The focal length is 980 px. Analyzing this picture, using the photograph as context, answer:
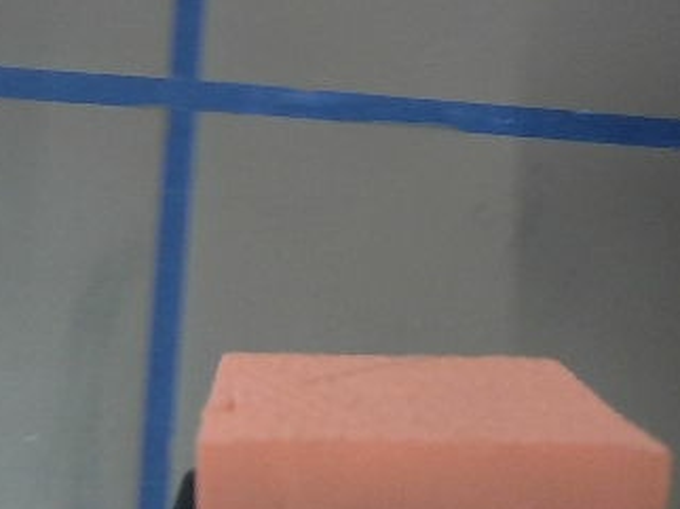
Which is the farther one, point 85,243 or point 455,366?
point 85,243

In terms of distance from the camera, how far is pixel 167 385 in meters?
0.314

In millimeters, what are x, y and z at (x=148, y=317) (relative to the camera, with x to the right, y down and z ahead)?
(-60, 20, 312)

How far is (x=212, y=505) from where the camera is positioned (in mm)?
119

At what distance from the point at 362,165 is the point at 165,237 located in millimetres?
66

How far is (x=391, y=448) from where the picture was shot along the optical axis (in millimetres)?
119

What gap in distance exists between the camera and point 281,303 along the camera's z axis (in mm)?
314

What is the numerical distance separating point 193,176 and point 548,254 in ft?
0.381

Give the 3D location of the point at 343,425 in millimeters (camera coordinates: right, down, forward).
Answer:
(0, 21, 125)

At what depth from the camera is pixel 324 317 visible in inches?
12.40

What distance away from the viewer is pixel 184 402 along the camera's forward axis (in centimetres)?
31.4

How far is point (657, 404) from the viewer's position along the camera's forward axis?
12.69 inches

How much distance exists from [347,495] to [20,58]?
0.230 m

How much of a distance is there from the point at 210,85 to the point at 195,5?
0.086ft

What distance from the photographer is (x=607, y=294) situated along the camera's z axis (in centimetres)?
31.9

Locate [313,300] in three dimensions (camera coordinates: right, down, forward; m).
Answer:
(-0.008, 0.015, 0.314)

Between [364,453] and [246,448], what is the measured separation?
14mm

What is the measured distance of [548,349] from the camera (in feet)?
1.048

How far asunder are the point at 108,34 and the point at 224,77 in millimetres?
39

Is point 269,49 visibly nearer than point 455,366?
No
